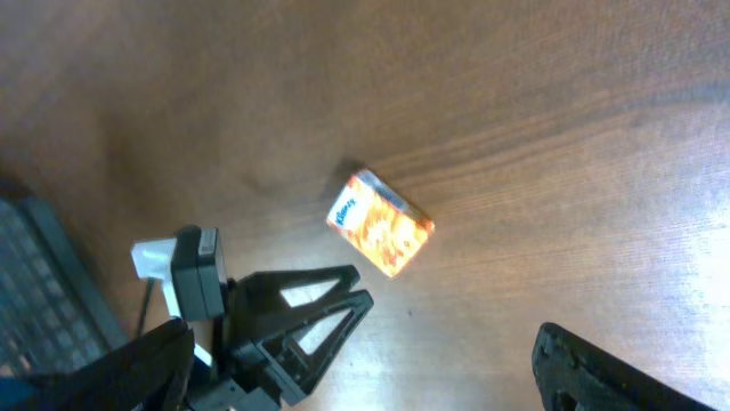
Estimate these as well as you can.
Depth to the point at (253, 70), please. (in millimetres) approx. 328 mm
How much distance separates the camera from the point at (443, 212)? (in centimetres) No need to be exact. approx. 29 cm
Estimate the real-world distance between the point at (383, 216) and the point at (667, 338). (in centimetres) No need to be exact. approx. 21 cm
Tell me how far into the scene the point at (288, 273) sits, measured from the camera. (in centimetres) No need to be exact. approx. 28 cm
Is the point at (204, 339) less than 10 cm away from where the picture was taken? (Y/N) N
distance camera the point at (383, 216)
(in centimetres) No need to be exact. approx. 29 cm
